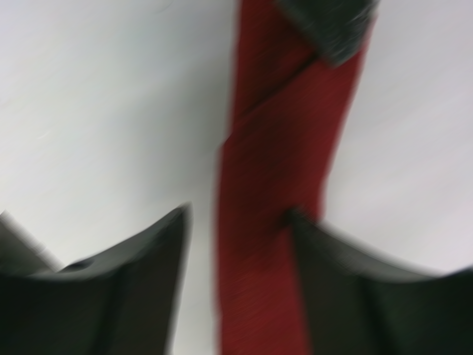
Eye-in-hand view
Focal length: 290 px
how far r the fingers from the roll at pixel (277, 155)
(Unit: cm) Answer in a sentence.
Measured from the fingertips, the roll at pixel (277, 155) is 3.6 centimetres away.
